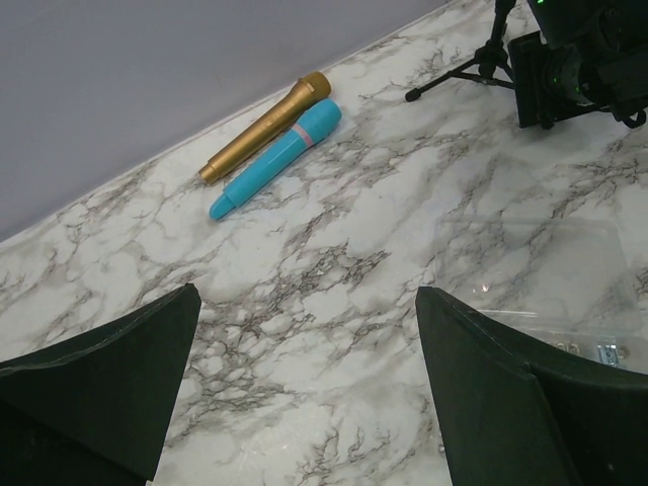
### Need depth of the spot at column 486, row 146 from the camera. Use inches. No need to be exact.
Approx. 21 inches.

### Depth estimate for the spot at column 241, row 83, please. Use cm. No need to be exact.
Approx. 60 centimetres.

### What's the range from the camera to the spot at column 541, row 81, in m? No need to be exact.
Approx. 0.43 metres.

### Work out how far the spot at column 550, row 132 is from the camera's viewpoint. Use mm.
Approx. 527 millimetres.

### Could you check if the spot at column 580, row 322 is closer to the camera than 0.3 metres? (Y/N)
N.

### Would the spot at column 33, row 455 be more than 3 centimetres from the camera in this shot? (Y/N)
Y.

